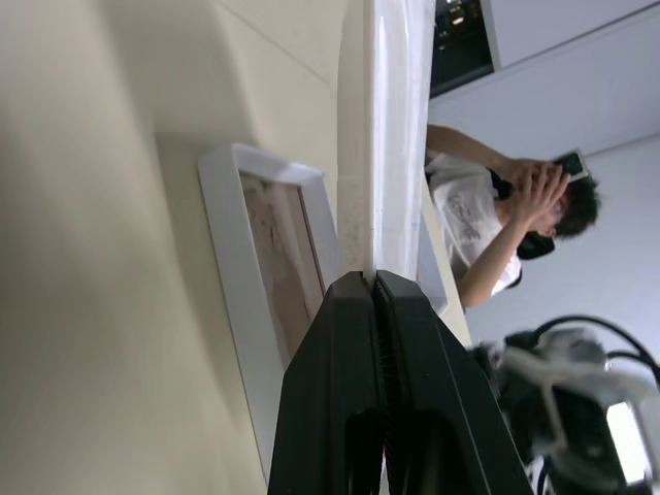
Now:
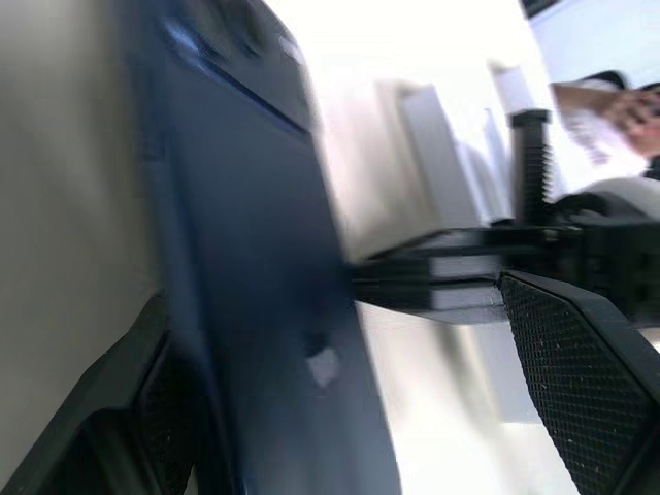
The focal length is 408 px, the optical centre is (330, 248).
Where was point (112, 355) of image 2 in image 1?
on the gripper
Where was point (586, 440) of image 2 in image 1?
on the gripper
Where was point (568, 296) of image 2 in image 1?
on the gripper
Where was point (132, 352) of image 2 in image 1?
on the gripper
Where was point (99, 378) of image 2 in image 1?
on the gripper
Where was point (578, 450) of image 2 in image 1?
on the gripper
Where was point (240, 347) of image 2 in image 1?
on the gripper
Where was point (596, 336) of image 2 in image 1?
on the gripper
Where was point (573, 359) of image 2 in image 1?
on the gripper
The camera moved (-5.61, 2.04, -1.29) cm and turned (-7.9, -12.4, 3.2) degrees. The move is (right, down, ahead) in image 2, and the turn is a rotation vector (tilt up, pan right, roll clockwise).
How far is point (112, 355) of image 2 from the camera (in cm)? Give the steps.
Match in image 1: it moves with the camera, so can't triangulate
Depth: about 6.6 cm
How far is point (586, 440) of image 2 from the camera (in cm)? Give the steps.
Match in image 1: it moves with the camera, so can't triangulate
Depth: about 6.7 cm
